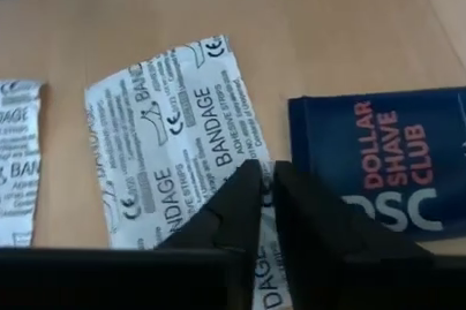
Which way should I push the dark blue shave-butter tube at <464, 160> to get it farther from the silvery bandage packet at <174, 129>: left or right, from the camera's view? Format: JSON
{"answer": "right"}
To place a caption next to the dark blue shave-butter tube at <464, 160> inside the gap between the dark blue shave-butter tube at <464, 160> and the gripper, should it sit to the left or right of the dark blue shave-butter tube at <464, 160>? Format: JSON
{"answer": "left"}
